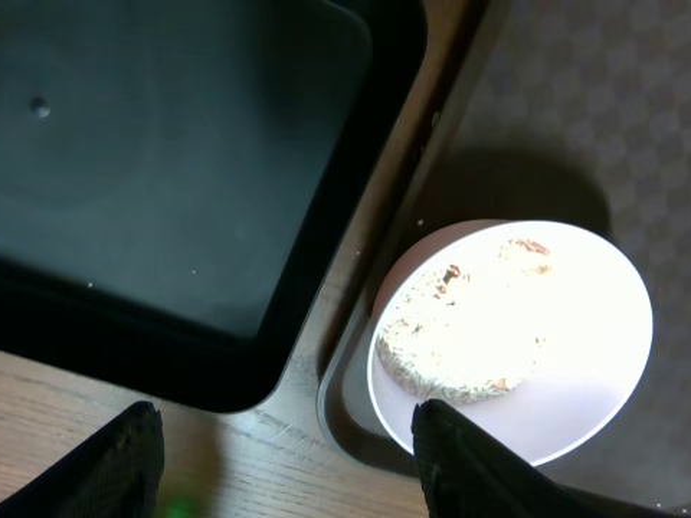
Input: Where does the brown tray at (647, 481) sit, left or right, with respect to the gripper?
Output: Right.
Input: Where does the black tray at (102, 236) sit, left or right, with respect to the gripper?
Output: Left.
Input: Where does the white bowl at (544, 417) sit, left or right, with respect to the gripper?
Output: Right.
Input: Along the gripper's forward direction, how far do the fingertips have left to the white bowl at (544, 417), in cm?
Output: Roughly 10.0 cm.
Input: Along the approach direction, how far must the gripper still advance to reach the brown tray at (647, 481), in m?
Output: Roughly 0.126 m.
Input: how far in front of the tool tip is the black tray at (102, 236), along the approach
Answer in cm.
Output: Roughly 13.1 cm.
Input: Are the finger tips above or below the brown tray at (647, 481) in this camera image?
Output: Above.
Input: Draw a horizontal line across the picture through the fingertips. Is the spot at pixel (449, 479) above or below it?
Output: Below.
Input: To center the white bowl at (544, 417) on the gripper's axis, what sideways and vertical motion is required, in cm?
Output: 12.8 cm to the right; 9.7 cm down.
